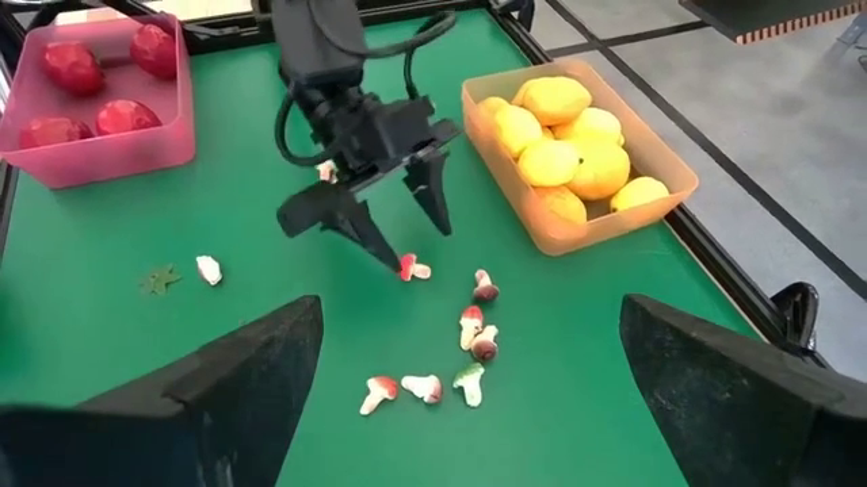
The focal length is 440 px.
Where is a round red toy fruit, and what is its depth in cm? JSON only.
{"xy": [152, 48], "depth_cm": 61.3}
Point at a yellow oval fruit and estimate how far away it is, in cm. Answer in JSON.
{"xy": [549, 156], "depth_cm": 46.3}
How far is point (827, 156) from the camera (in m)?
1.93
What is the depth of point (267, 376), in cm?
8.1
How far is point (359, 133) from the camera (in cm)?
37.0
